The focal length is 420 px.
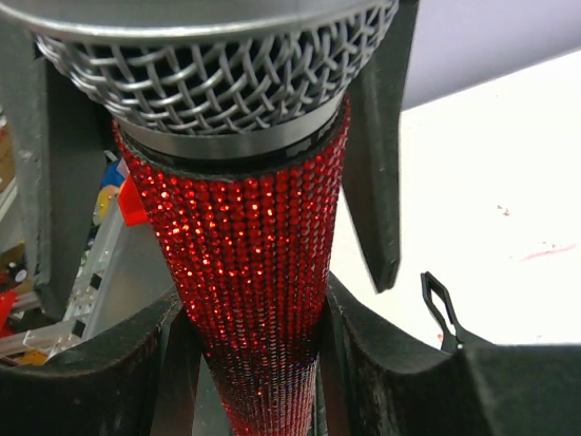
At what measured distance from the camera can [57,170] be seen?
99 millimetres

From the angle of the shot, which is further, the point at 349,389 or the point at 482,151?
the point at 482,151

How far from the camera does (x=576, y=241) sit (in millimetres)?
536

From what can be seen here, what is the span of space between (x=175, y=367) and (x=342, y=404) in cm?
3.8

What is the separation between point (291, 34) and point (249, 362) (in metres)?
0.088

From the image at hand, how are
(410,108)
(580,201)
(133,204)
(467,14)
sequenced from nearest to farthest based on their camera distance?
(580,201)
(467,14)
(410,108)
(133,204)

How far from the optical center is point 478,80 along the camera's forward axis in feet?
2.757

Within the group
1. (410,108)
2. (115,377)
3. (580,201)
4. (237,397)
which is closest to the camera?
(115,377)

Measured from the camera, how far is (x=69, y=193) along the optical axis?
105 mm

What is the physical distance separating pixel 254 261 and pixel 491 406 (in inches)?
2.15

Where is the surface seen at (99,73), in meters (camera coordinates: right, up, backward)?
(-0.025, 0.019, -0.053)

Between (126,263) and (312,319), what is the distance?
2.992 feet

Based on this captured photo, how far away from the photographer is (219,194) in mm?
67

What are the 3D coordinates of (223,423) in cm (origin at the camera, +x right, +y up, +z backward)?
(-9.7, -29.5, -58.6)

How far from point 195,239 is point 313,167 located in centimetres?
2.6

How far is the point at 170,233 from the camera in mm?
80

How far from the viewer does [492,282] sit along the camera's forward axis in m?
0.549

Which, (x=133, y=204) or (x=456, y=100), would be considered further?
(x=133, y=204)

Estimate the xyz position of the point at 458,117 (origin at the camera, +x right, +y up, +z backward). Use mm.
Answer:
(307, 184, -765)

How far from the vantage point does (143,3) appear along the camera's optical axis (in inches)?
1.76

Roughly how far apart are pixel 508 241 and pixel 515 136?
8.17 inches

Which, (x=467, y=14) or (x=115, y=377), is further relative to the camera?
(x=467, y=14)

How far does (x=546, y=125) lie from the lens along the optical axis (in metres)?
0.667
